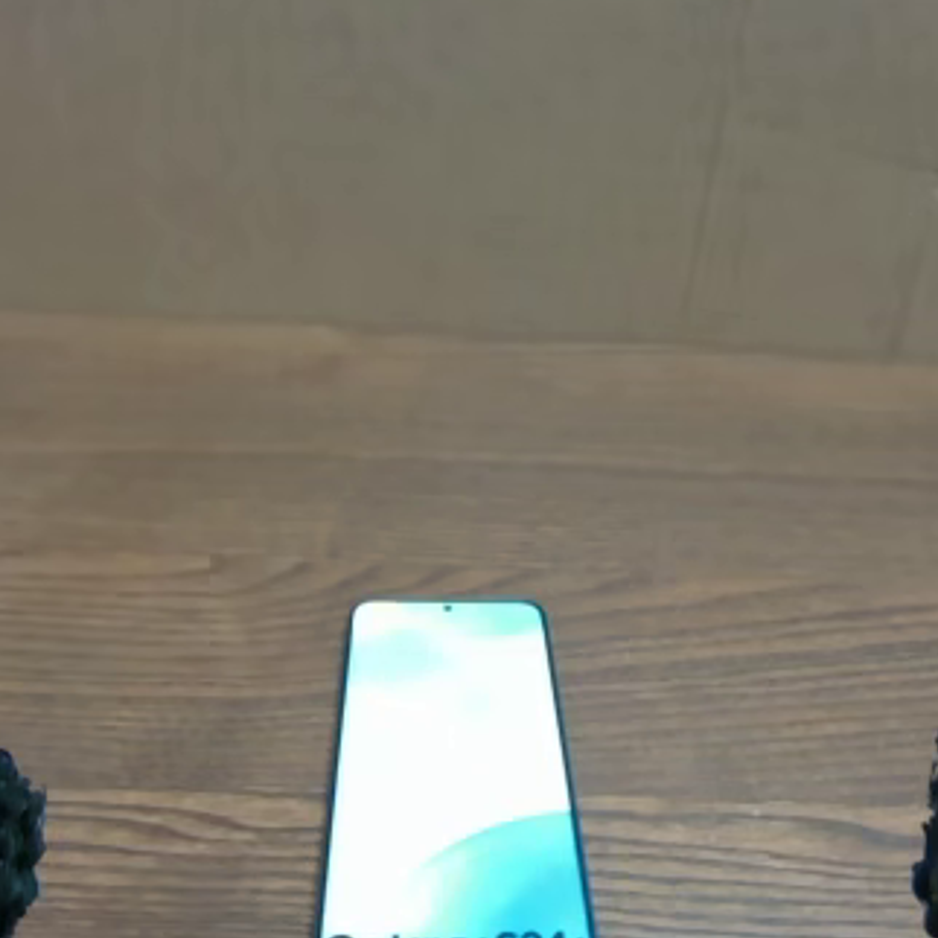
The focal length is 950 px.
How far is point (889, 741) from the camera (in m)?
0.333
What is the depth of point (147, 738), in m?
0.312
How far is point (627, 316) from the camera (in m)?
0.625
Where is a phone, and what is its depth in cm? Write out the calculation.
Location: (452, 878)
Edges: (333, 792), (572, 792)
Span in pixels = 572 - 333 = 239 px
Real span ≈ 7.3 cm
Depth = focal length * real span / span in pixels = 950 * 7.3 / 239 = 29.0 cm
